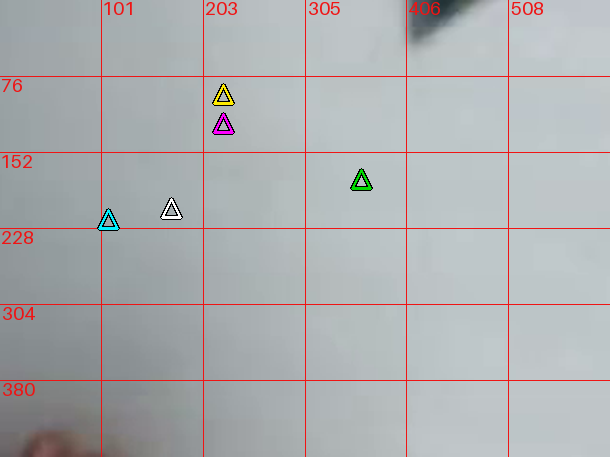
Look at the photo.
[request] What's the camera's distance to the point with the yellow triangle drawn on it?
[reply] Approximately 0.226 m
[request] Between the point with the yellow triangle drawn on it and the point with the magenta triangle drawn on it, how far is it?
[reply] Approximately 0.008 m
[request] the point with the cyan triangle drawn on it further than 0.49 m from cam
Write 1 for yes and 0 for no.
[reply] 0
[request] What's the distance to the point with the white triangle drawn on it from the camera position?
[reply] Approximately 0.226 m
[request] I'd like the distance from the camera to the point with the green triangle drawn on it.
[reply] Approximately 0.221 m
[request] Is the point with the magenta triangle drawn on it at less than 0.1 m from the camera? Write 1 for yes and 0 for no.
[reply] 0
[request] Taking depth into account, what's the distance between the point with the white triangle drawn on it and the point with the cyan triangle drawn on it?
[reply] Approximately 0.016 m
